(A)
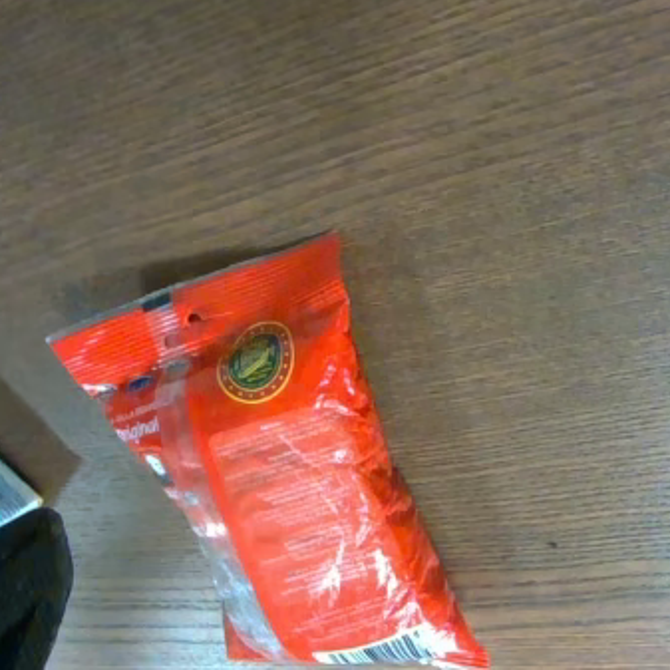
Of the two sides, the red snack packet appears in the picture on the left.
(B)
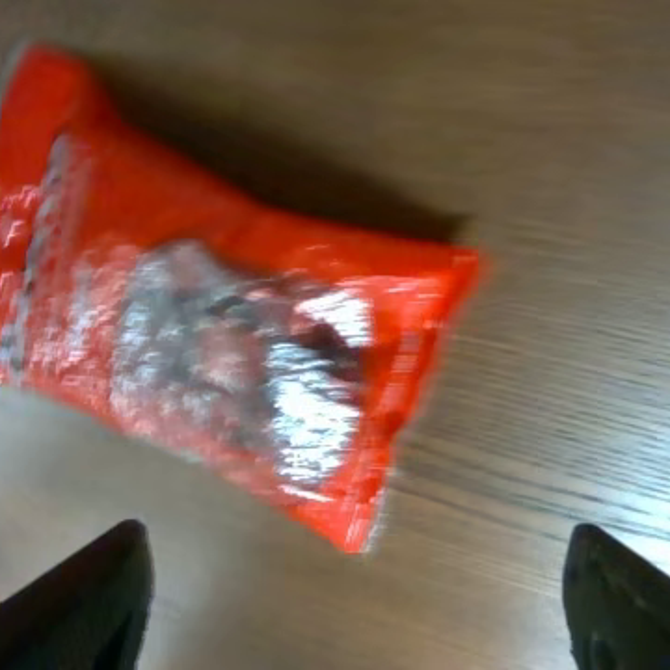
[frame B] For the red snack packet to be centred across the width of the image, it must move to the right.
